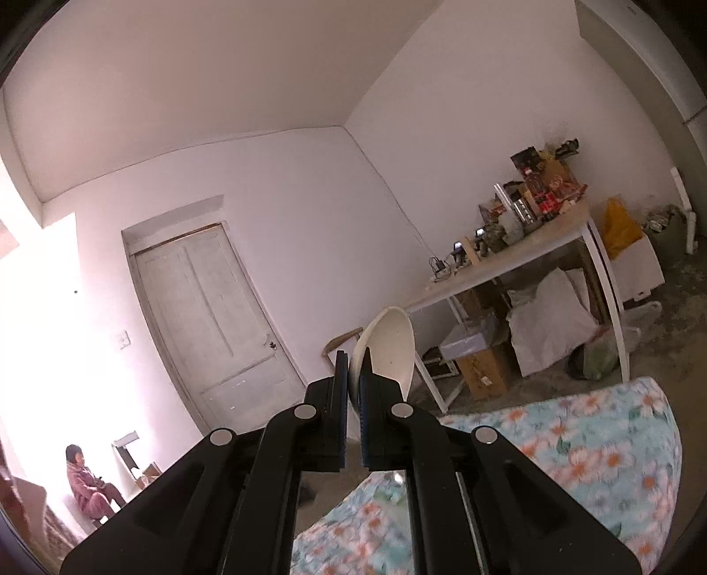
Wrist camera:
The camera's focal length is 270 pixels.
How far into the scene is the spot at pixel (530, 296), counting from the camera (m)?

1.35 m

How far into the scene is the spot at pixel (223, 328), counting from the camera (m)?

1.84 m

How far into the scene is the spot at pixel (244, 259), counting from the camera (m)?

1.92 m

How far into the scene is the spot at pixel (507, 430), counting from the camera (m)?

0.39 m

How far into the scene is the spot at pixel (317, 340), counting from the camera (m)?

1.98 m

How far into the scene is the spot at pixel (279, 194), counting from the camera (m)?

2.21 m

So how far away from us is the spot at pixel (569, 284) in this picture (m)?

1.13 m

Distance from the spot at pixel (317, 340) to the spot at pixel (530, 296) (m)?

1.48 m

